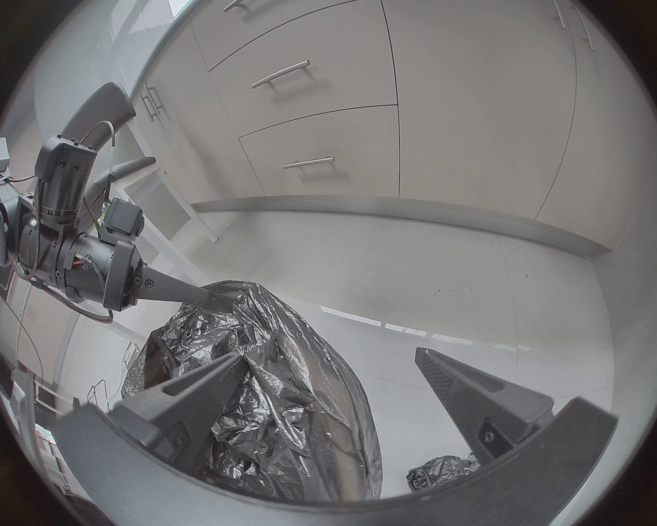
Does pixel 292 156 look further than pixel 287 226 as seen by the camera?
No

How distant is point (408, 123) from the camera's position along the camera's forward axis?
0.914 ft

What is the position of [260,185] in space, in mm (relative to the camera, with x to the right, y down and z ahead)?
(-236, -273, 570)

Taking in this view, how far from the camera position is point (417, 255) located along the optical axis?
44.0 centimetres

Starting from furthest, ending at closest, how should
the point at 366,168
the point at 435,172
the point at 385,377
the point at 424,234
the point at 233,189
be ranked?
the point at 233,189, the point at 424,234, the point at 366,168, the point at 435,172, the point at 385,377

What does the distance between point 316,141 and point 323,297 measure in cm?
38.5

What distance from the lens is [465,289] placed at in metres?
0.35

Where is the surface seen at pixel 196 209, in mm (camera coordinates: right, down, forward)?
(-895, -363, 1008)

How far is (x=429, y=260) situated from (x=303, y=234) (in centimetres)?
39.8

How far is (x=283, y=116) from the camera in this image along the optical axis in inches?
13.82

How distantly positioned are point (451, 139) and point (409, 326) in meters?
0.39

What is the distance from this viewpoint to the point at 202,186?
687mm

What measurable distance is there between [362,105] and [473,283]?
46.7 centimetres

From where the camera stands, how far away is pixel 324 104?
0.996ft

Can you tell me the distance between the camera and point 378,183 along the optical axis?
0.42 meters

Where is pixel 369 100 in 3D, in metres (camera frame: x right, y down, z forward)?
(0.082, -0.321, 0.270)

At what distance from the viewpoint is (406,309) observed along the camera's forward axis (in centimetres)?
36.3

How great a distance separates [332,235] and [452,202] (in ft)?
1.16

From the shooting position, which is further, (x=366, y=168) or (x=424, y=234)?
(x=424, y=234)

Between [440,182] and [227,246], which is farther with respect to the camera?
[227,246]

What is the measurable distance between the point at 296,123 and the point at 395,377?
0.59 meters

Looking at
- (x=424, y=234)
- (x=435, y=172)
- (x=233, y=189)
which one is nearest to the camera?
(x=435, y=172)

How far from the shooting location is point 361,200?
1.770 feet
